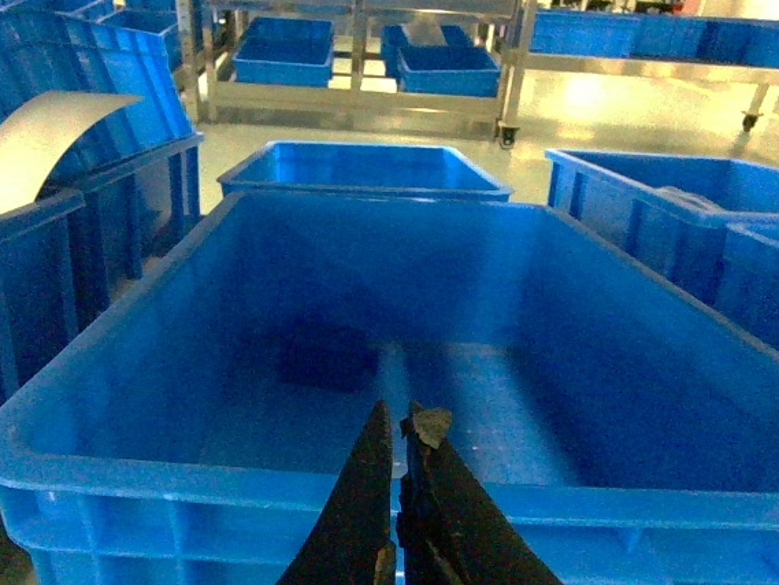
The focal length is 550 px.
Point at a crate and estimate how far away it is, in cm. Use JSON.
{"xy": [363, 169], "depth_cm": 96.9}
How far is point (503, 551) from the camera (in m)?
0.069
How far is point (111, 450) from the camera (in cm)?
24.3
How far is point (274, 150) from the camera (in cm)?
92.3
